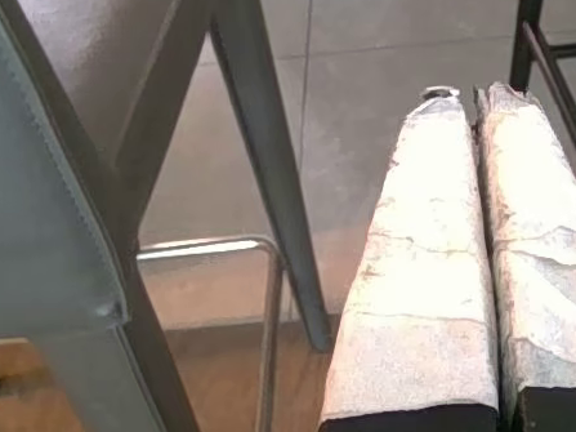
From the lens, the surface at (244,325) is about 108.3 cm away.
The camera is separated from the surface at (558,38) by 146.1 cm.
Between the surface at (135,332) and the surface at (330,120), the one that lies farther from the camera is the surface at (330,120).
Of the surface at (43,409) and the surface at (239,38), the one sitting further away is the surface at (43,409).
